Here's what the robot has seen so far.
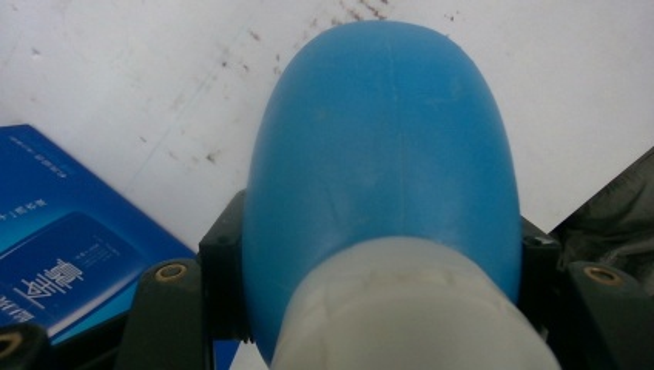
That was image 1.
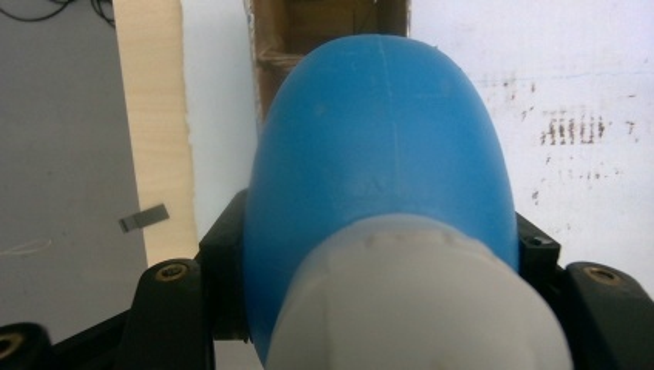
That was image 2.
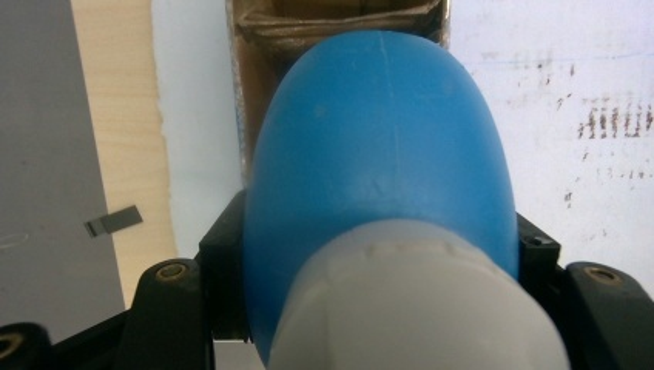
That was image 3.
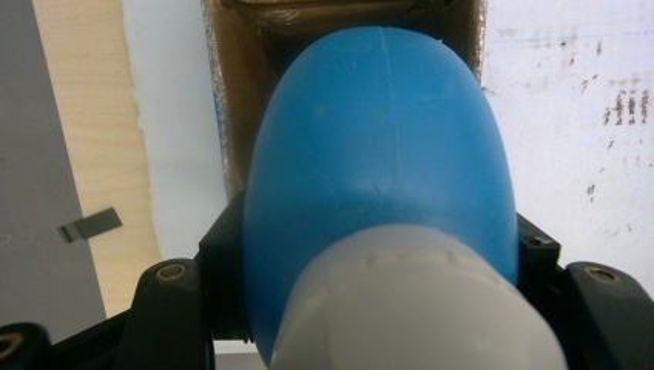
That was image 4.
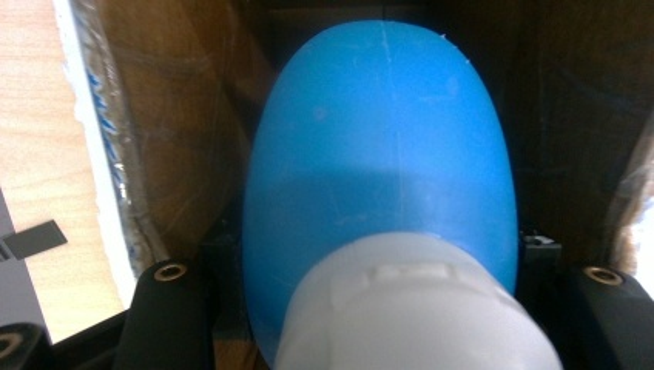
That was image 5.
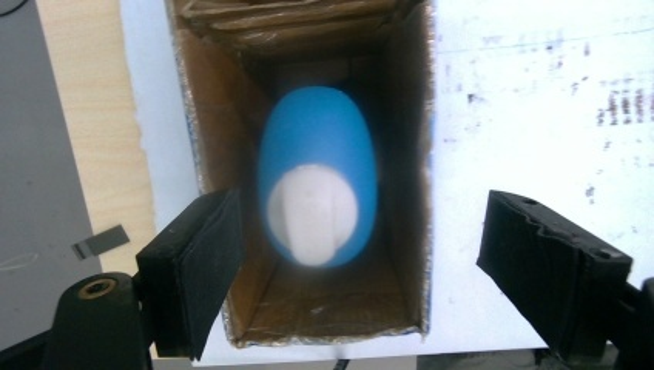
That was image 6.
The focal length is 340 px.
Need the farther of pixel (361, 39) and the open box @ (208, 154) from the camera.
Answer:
pixel (361, 39)
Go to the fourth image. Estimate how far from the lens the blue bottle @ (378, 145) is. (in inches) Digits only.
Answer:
3.1
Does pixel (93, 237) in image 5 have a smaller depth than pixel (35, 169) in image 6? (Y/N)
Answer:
Y
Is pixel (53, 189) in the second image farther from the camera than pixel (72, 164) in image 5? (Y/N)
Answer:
Y
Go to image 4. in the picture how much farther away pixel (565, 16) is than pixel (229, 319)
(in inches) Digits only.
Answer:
7.5
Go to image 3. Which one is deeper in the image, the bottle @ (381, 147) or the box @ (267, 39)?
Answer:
box
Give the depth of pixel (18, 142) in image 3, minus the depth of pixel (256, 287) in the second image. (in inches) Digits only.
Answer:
36.6
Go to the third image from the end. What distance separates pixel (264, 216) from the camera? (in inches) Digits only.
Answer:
3.3
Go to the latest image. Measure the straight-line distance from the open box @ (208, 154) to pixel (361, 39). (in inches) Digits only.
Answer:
5.2
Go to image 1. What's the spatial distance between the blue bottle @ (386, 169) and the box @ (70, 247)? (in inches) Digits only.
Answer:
9.4
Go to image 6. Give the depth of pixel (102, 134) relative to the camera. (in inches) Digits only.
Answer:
13.0
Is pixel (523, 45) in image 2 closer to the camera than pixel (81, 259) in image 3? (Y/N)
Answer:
Y
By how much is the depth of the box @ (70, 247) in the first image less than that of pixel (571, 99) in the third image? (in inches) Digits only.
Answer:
4.2
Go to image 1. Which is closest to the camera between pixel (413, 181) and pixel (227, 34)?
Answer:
pixel (413, 181)
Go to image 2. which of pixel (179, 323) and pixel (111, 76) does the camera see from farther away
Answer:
pixel (111, 76)
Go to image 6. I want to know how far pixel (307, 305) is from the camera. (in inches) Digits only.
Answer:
7.6
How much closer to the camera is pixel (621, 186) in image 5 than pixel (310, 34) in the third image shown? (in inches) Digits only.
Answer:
5.3
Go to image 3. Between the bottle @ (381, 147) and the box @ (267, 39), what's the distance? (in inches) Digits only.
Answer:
6.1
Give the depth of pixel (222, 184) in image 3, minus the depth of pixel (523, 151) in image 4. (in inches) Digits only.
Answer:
1.9
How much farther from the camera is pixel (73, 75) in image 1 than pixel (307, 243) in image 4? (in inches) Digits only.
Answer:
7.4
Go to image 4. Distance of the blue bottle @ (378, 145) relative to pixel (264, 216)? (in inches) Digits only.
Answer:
1.3
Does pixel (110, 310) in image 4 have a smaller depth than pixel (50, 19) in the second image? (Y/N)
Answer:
Y
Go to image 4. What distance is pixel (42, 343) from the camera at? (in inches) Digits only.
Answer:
2.5
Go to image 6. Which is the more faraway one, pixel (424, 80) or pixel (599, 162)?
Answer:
pixel (599, 162)
